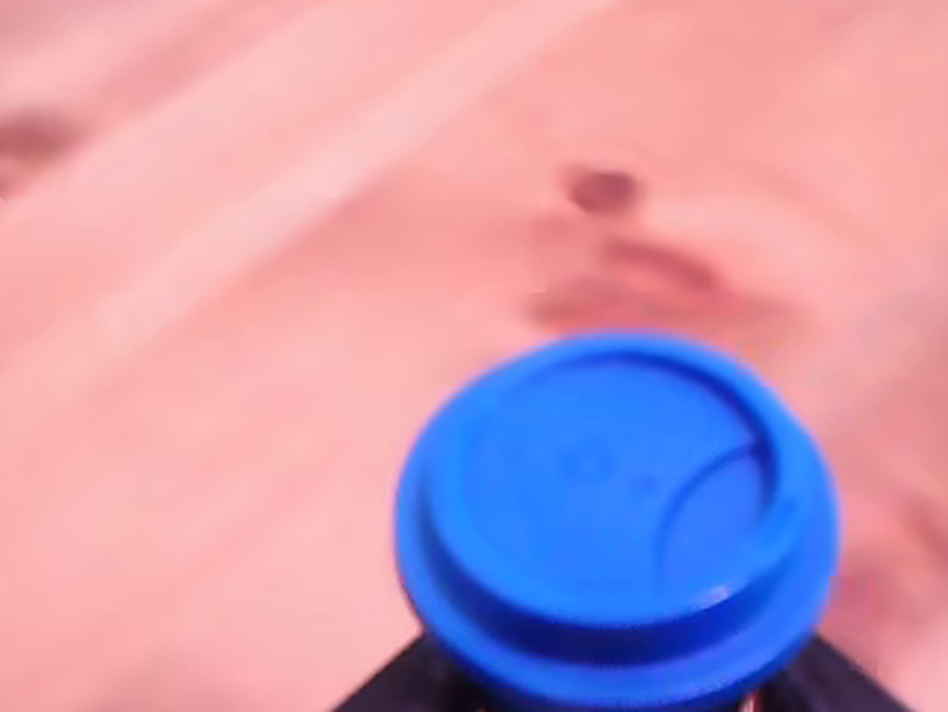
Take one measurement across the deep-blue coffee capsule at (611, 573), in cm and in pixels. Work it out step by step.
Physical span ≈ 3.2 cm
Endpoints: (460, 667), (817, 447)
Span in the image = √((817 - 460)² + (667 - 447)²) = 419 px
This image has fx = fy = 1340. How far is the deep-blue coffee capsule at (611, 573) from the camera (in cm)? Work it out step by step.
Depth = focal length × physical span / span in the image = 1340 × 3.2 / 419 = 10.2 cm
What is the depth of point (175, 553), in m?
0.209
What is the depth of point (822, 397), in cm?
24.0
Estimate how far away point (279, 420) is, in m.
0.226
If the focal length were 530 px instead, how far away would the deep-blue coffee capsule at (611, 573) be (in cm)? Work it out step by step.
Depth = focal length × physical span / span in the image = 530 × 3.2 / 419 = 4.0 cm
